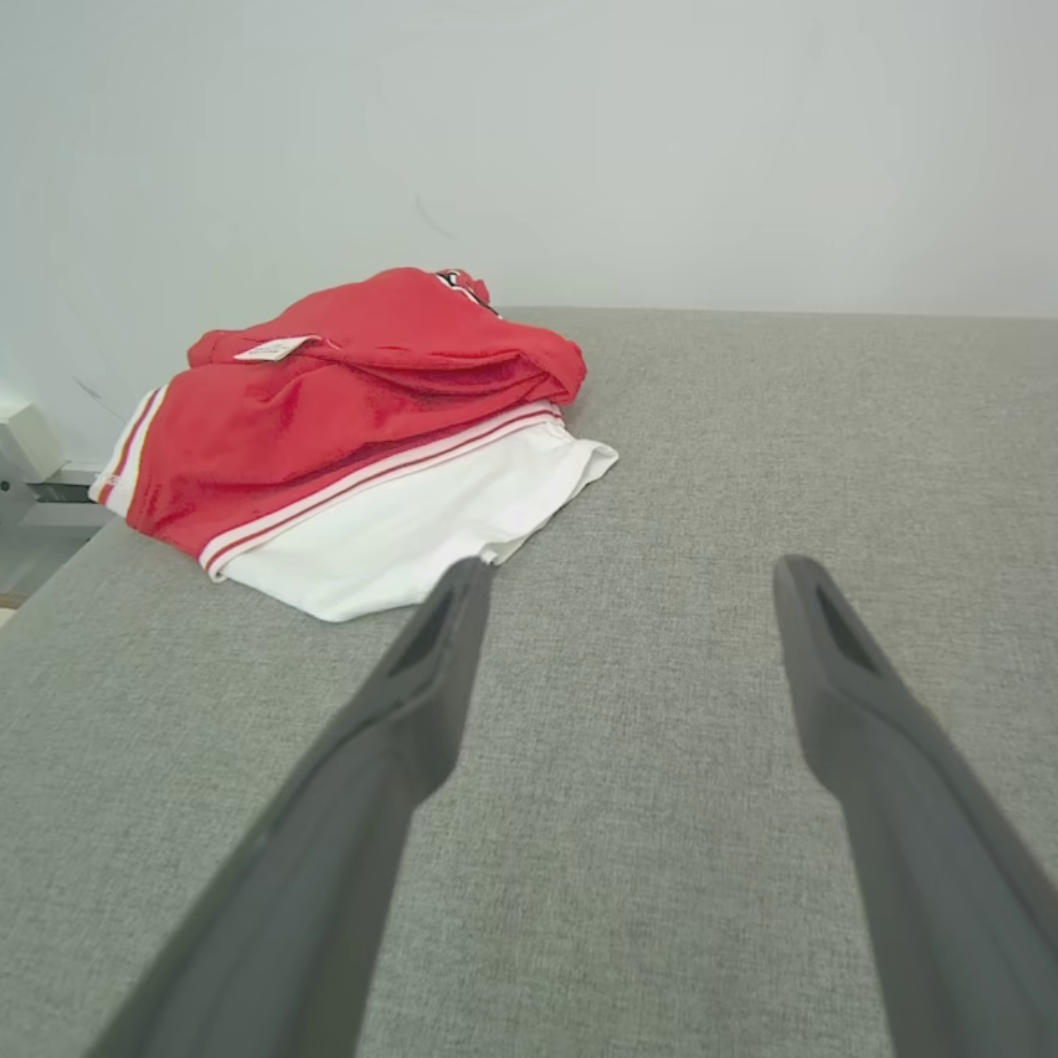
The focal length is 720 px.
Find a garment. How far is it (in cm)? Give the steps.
Position in the image: (356, 453)
Edge pixels: (138, 530), (584, 368)
Apparent size = √((584 - 138)² + (530 - 368)²) = 475 px
True size ≈ 21.4 cm
Distance = focal length × true size / apparent size = 720 × 21.4 / 475 = 32.4 cm
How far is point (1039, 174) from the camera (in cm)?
51.6
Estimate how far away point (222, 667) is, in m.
0.257
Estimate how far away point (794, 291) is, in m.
0.598
